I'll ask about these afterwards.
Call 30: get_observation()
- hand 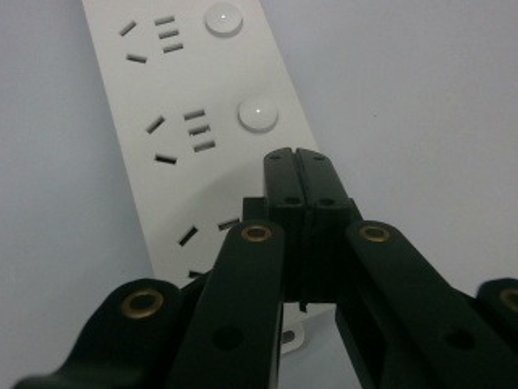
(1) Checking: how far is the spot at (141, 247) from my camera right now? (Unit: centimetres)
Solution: 14.6
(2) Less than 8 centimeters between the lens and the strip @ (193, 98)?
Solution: no
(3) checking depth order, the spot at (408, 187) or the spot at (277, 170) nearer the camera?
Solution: spot at (277, 170)
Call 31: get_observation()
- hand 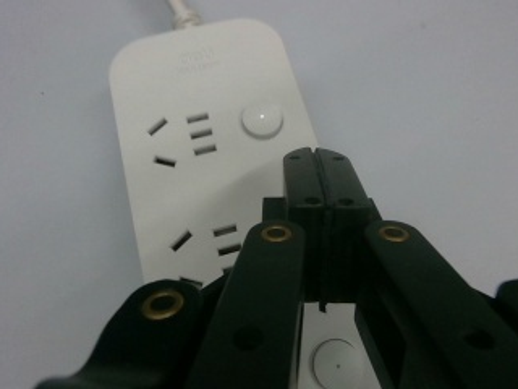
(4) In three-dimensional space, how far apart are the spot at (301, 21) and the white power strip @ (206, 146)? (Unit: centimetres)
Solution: 10.0
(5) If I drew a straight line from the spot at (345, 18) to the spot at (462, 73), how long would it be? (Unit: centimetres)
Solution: 6.6
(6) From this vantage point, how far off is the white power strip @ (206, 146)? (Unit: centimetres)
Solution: 12.4
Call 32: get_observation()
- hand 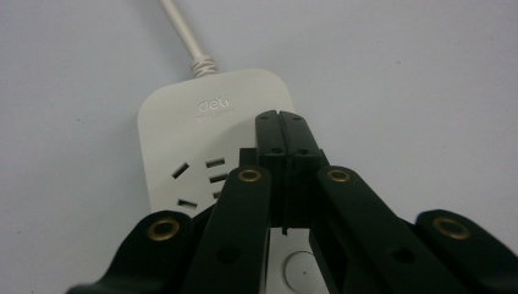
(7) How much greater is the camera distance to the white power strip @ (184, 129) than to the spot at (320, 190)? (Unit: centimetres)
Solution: 3.7
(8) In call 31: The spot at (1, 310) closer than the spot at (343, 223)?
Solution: no
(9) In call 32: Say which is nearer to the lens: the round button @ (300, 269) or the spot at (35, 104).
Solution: round button @ (300, 269)
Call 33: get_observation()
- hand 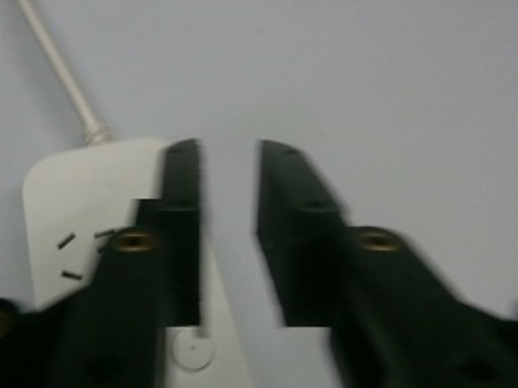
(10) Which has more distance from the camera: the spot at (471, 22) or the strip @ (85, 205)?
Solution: spot at (471, 22)
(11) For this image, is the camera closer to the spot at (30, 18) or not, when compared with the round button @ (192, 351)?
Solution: no
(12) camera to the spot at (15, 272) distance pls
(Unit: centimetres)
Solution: 16.9
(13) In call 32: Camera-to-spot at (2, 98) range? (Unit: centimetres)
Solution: 14.3
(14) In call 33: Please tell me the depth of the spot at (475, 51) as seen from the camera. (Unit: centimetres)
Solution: 29.0
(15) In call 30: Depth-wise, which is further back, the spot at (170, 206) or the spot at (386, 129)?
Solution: spot at (386, 129)
